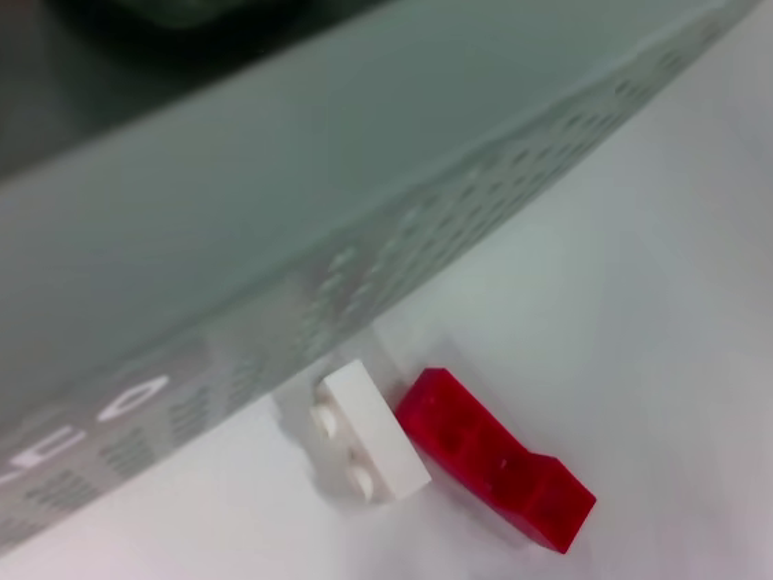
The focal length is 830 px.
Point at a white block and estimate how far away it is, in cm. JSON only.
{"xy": [367, 448], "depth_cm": 18.0}
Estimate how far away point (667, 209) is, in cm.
22.9
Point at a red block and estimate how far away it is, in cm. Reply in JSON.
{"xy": [497, 477], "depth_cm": 19.1}
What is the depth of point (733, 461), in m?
0.211
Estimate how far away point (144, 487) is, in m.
0.182
